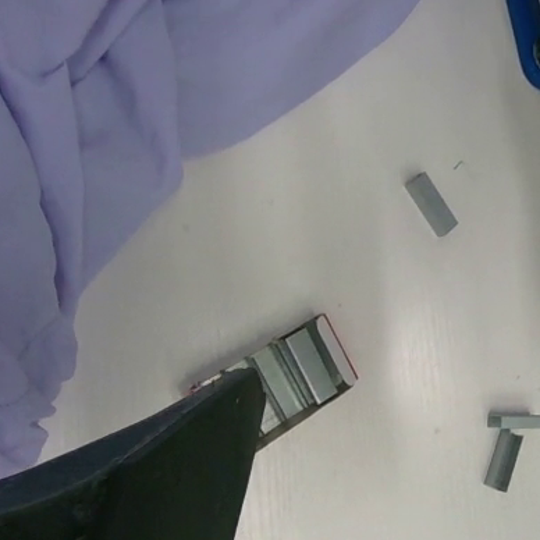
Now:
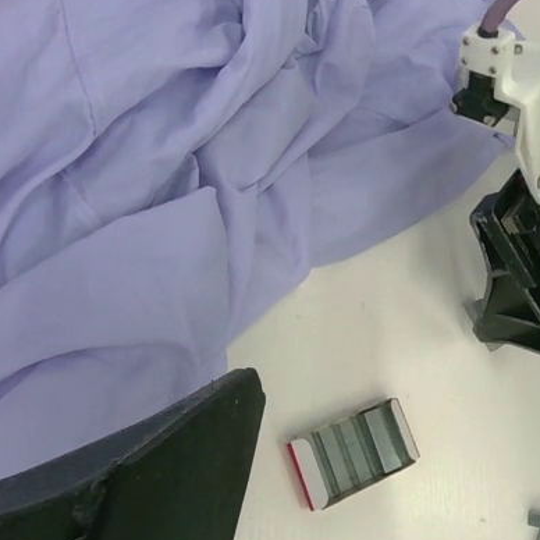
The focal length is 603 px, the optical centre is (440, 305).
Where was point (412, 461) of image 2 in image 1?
[348, 385]
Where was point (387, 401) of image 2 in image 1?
[313, 319]
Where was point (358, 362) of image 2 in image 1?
[272, 274]
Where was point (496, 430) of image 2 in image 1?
[448, 330]
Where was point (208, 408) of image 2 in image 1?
on the gripper
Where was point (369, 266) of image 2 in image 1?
[275, 147]
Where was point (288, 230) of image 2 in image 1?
[142, 120]
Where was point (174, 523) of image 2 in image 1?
on the gripper
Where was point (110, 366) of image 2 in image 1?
out of view
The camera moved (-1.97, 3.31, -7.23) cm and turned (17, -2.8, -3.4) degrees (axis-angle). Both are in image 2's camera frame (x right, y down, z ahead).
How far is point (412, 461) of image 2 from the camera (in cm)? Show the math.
In image 1: (348, 385)
Lens distortion: small
Without the rotation = (348, 385) rotated by (-17, 2.8, 3.4) degrees = (361, 574)
Disparity in y = 574 - 461 = 113 px
Pixels from centre = 574 - 305 = 269 px
Depth = (focal length × move down - pixels from centre × move ahead) / disparity = (603 × 3.31 - 269 × (-7.23)) / 113 = (1995.93 - (-1944.87)) / 113 = 3940.8 / 113 = 34.9 cm
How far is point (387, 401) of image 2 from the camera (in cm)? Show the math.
In image 1: (313, 319)
Lens distortion: small
Without the rotation = (313, 319) rotated by (-17, 2.8, 3.4) degrees = (332, 496)
Disparity in y = 496 - 401 = 95 px
Pixels from centre = 496 - 305 = 191 px
Depth = (focal length × move down - pixels from centre × move ahead) / disparity = (603 × 3.31 - 191 × (-7.23)) / 95 = (1995.93 - (-1380.93)) / 95 = 3376.86 / 95 = 35.5 cm
